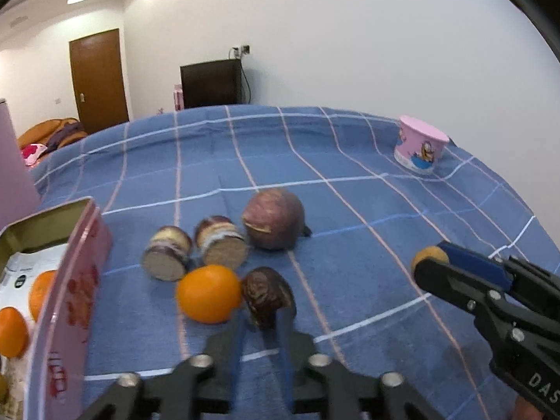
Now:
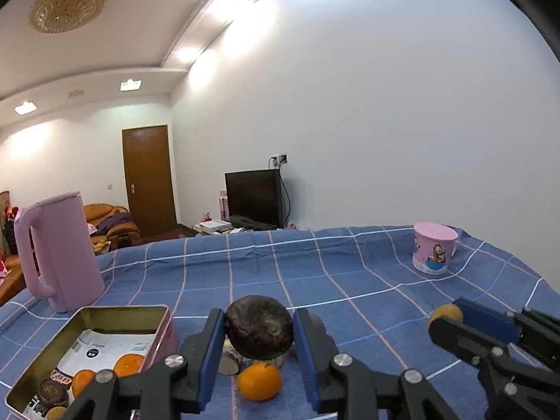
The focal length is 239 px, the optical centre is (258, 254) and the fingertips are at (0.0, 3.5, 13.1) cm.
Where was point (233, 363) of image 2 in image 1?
[176, 263]
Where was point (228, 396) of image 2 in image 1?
[174, 315]
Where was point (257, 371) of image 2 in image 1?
[207, 275]
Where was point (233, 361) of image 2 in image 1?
[175, 261]
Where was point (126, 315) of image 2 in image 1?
[54, 222]
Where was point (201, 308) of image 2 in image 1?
[142, 196]
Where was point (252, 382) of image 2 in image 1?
[200, 293]
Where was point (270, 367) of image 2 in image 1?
[226, 268]
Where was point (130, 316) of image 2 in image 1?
[59, 221]
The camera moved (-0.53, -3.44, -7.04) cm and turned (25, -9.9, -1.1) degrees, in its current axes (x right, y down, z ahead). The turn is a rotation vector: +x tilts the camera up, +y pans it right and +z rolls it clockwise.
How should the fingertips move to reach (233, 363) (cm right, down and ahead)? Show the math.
In image 1: (176, 263)
Lens distortion: small
Corrected for the turn = (176, 263) rotated by (-25, 9.9, 1.1) degrees = (213, 372)
Disparity in x = 213 - 233 = -20 px
Pixels from centre = 213 - 258 = -45 px
Depth = (focal length * move right - pixels from centre * move ahead) / disparity = (239 * (-0.53) - (-45) * (-7.04)) / (-20) = (-126.67 - 316.8) / (-20) = -443.47 / (-20) = 22.2 cm
Right of the camera: about -2.6 cm
Down from the camera: about 10.9 cm
From the fingertips = (right, down, depth) - fingertips = (-2.6, 10.9, 22.2) - (0.0, 3.5, 13.1) = (-2.6, 7.4, 9.1) cm
Between the fingers? no
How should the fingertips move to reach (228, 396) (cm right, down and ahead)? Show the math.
In image 1: (174, 315)
Lens distortion: too large to triangulate
Depth: about 19.5 cm
Right of the camera: about -2.8 cm
Down from the camera: about 13.4 cm
From the fingertips = (right, down, depth) - fingertips = (-2.8, 13.4, 19.5) - (0.0, 3.5, 13.1) = (-2.8, 9.9, 6.4) cm
Between the fingers? no
